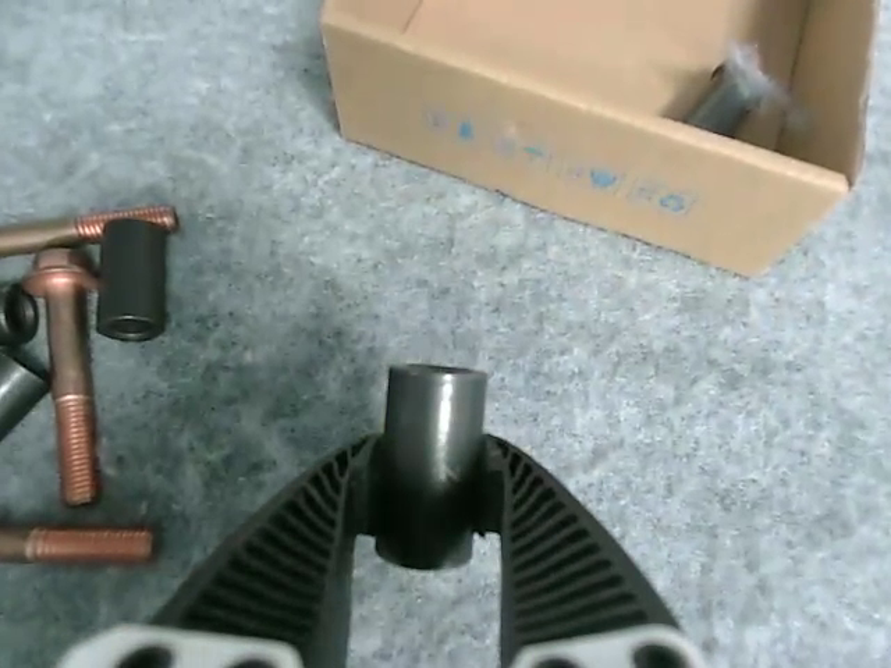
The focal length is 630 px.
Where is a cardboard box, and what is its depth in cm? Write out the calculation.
Position in the image: (585, 159)
Opposite edges: (344, 137), (863, 137)
Apparent span = 863 − 344 = 519 px
Physical span ≈ 15.8 cm
Depth = focal length × physical span / apparent span = 630 × 15.8 / 519 = 19.2 cm
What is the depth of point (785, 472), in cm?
18.4
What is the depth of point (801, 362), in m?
0.198
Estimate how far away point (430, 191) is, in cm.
21.5
